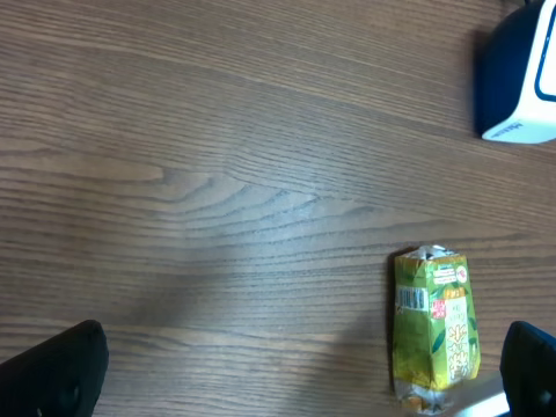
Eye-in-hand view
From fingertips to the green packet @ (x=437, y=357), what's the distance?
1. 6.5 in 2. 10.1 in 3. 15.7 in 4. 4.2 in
2. 10.1 in
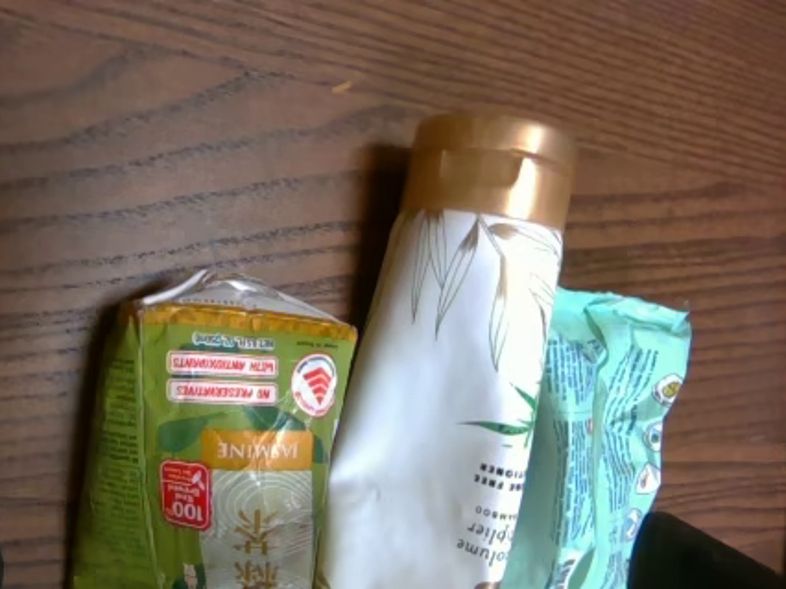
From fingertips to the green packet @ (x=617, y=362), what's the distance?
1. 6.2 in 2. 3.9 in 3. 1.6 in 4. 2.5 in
1. 6.2 in
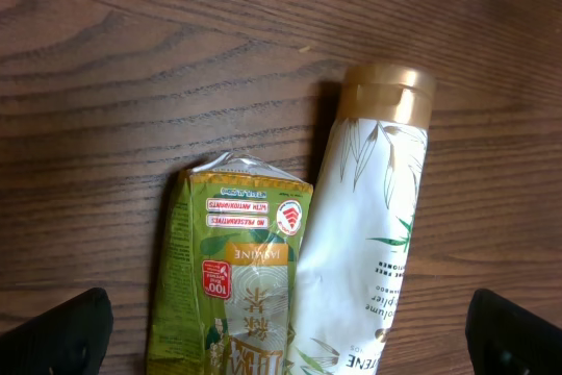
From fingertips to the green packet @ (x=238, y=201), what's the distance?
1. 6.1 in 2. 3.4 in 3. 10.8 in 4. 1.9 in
4. 1.9 in
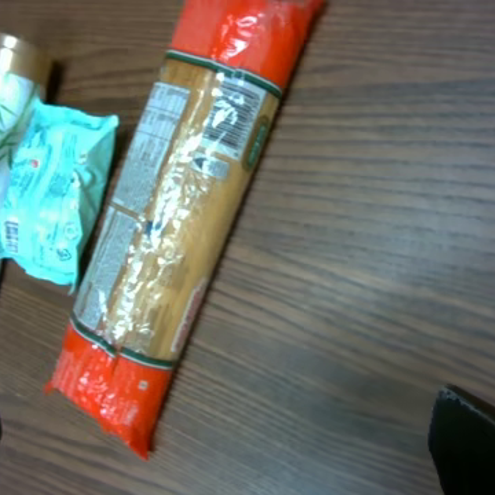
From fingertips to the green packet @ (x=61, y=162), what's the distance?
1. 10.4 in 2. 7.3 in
1. 10.4 in
